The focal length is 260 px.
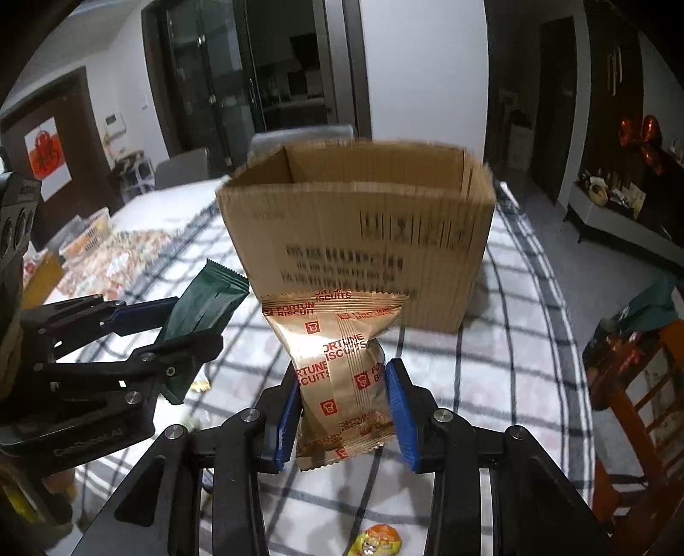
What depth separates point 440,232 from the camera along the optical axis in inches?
6.81

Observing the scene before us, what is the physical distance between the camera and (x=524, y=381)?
0.673ft

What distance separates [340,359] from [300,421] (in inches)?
1.35

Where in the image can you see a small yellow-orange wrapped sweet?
[376, 541]

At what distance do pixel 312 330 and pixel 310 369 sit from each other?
0.016 meters

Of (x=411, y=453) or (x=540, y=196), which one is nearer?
(x=411, y=453)

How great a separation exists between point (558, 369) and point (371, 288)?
0.723ft

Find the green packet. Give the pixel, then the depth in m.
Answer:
[201, 325], 0.134 m

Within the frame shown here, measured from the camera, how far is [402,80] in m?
0.928

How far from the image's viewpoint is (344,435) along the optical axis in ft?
0.343

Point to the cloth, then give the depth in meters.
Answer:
[492, 364], 0.225 meters

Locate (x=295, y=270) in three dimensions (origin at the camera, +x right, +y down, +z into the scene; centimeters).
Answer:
(-4.8, -2.3, 24.7)

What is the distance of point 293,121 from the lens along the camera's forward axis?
9.406 ft

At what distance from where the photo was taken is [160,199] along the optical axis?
29.16 inches

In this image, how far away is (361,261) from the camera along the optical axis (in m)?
0.215

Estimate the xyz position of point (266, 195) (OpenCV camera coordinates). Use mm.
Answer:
(-63, -78, 191)

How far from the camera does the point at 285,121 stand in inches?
113.32

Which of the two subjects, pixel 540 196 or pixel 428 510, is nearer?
pixel 428 510

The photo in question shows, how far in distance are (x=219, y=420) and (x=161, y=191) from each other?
1.030 metres

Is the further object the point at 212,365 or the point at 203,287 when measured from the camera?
the point at 212,365
